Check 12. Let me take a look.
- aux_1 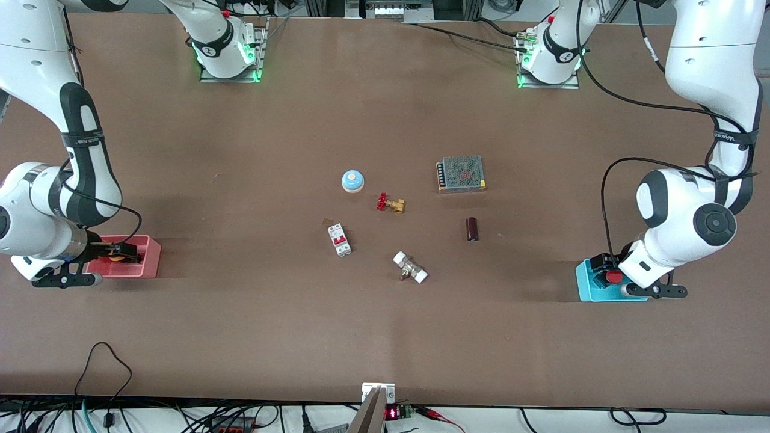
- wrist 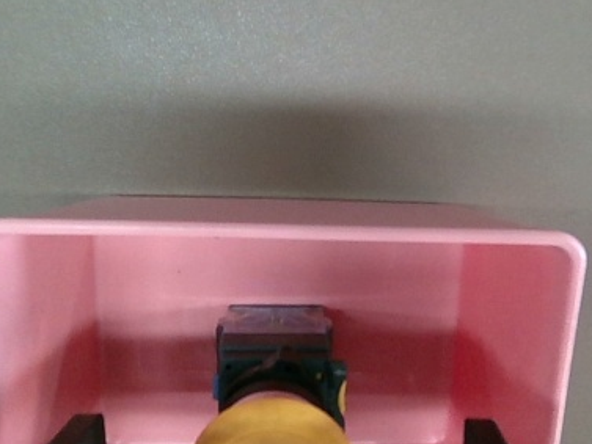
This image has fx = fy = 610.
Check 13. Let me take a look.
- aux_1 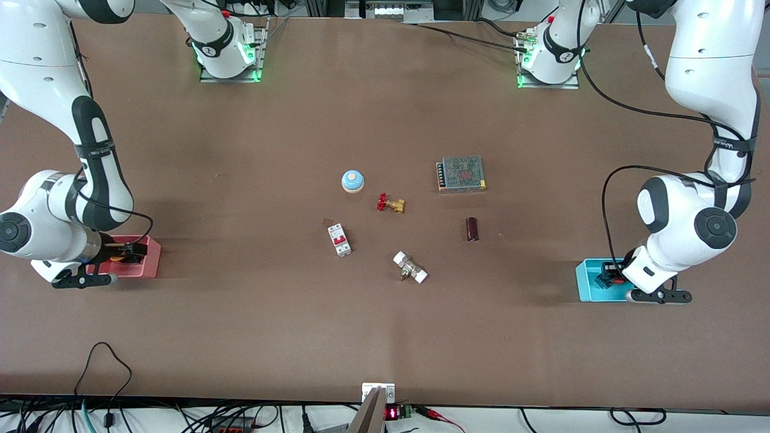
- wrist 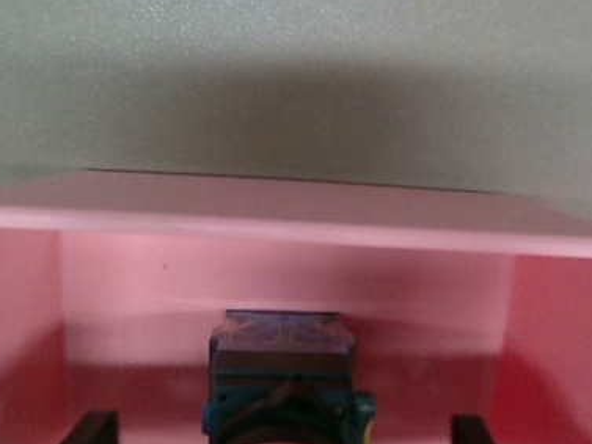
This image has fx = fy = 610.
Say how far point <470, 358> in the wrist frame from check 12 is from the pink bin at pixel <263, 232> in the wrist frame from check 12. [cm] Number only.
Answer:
10.4
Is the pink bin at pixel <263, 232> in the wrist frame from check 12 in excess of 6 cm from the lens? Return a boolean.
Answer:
True
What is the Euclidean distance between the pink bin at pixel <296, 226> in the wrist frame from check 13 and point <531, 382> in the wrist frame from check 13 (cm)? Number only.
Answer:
9.9
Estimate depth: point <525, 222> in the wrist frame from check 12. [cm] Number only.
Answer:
21.3
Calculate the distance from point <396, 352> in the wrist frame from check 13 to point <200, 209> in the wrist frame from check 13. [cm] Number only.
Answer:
9.6
